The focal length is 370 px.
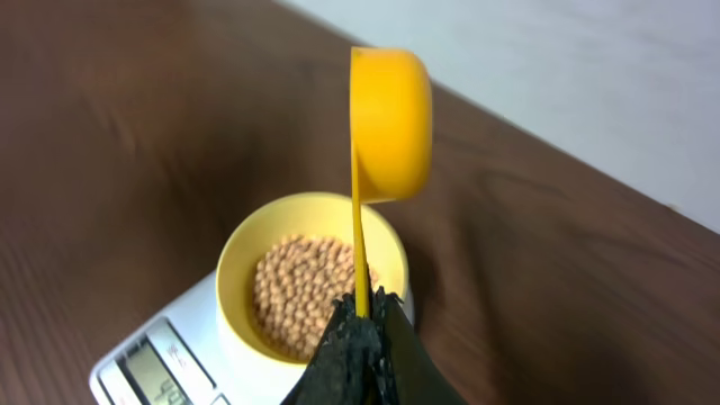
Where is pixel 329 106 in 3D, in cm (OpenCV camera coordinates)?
(-3.4, -11.8, 45.8)

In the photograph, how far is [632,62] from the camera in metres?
0.337

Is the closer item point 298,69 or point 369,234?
point 369,234

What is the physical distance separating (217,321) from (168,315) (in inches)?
1.49

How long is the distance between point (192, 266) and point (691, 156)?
1.559 ft

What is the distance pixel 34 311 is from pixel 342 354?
1.112ft

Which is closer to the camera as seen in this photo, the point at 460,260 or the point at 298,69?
the point at 460,260

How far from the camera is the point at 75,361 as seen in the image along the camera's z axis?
0.266 m

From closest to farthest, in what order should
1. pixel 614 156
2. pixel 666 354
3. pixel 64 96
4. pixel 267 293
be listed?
1. pixel 267 293
2. pixel 666 354
3. pixel 614 156
4. pixel 64 96

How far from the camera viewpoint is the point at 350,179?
38.4 cm

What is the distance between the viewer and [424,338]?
29.0 cm

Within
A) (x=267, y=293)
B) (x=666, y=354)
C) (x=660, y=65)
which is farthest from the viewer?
(x=660, y=65)

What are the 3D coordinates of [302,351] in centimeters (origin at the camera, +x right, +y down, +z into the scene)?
(-3.5, 9.7, 23.5)

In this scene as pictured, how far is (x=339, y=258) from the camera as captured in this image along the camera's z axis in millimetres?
274

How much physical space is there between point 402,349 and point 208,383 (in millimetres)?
226

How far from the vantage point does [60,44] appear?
0.509 m

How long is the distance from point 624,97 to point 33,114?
64.4 cm

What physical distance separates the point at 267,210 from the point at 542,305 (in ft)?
0.800

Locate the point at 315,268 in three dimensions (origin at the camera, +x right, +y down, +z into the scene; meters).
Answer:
(-0.030, 0.049, 0.267)

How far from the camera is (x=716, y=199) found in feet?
1.160

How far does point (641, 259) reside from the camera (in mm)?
345

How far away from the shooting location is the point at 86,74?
0.471 m

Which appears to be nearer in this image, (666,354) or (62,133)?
(666,354)
